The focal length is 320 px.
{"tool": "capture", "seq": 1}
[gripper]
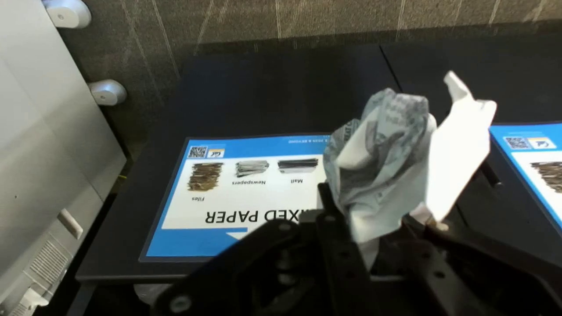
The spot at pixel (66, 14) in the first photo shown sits 81 cm from the camera.
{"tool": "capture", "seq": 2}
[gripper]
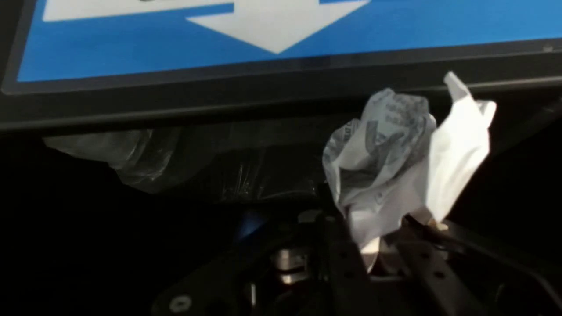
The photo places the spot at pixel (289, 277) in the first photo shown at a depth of 12 cm.
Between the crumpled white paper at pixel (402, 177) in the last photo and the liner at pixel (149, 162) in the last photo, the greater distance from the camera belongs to the liner.
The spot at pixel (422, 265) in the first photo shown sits 9 cm from the camera.
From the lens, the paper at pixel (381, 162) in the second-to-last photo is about 13 cm away.
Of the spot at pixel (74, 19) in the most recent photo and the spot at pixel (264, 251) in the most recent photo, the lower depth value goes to the spot at pixel (264, 251) in the most recent photo.
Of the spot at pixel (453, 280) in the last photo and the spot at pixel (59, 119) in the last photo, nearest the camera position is the spot at pixel (453, 280) in the last photo.
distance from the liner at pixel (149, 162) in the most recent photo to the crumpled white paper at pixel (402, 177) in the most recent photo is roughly 27 cm
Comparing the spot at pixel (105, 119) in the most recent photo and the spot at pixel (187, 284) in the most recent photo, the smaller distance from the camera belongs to the spot at pixel (187, 284) in the most recent photo.
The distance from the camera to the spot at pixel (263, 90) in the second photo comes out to 17 cm.
